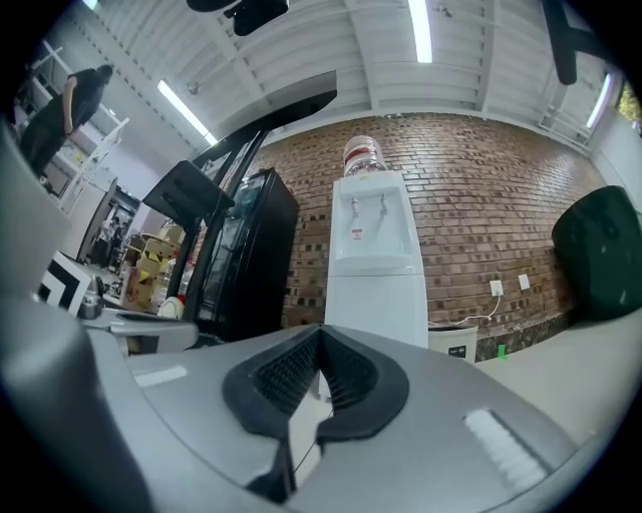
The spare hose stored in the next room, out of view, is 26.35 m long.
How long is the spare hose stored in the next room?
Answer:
26.35 m
What's the camera depth reading for the spot at pixel column 349, row 118, in cm? Number only.
Answer:
156.7
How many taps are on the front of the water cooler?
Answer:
Two taps
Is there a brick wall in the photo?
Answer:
Yes, there is a brick wall in the background.
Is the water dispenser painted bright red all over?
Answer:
No, the water dispenser is white.
